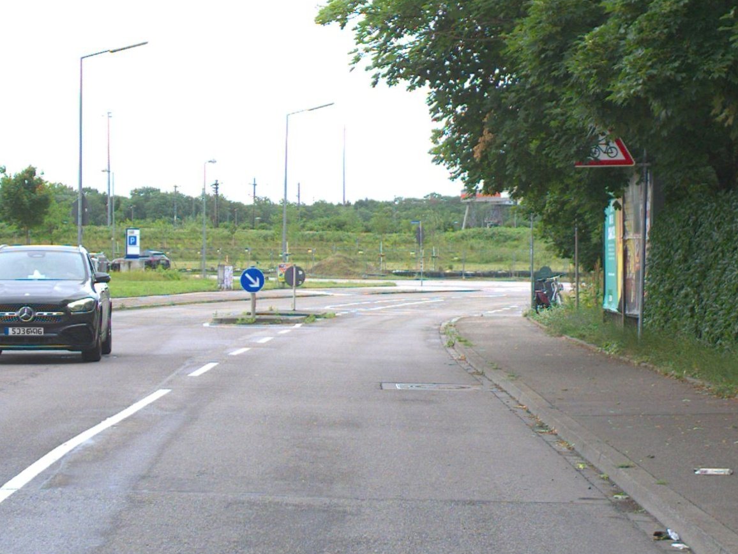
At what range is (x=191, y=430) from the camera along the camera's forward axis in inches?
685

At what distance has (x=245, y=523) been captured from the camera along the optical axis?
12.0 meters

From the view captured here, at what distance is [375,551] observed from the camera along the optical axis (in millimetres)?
11128

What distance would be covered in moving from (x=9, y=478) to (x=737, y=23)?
6828 millimetres

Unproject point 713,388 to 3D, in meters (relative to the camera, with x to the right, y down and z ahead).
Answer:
(3.59, 1.15, 22.85)

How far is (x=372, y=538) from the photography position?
11533 millimetres

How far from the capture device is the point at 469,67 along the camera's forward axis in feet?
101

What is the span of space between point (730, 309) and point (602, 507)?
1364cm

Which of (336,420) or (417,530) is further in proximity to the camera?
(336,420)

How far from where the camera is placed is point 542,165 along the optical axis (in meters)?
30.0

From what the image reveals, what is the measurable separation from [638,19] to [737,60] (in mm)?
1042

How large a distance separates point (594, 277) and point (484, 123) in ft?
64.8

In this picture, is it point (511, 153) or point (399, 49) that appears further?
point (511, 153)

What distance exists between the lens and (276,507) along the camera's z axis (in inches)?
500

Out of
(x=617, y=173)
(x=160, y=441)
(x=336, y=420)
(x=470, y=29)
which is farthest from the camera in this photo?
(x=617, y=173)

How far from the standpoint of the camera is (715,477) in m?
14.0

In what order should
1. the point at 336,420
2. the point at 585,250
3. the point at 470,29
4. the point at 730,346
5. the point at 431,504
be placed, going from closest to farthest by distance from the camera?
the point at 431,504 → the point at 336,420 → the point at 730,346 → the point at 470,29 → the point at 585,250

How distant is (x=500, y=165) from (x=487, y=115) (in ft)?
2.72

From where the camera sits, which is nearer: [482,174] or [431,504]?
[431,504]

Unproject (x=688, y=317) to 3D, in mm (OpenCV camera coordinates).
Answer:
(4375, 546, 30040)

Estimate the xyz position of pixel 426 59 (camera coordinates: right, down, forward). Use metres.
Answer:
(0.80, -3.01, 30.56)

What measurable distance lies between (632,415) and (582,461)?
3.29 m

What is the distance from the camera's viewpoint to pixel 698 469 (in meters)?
14.6
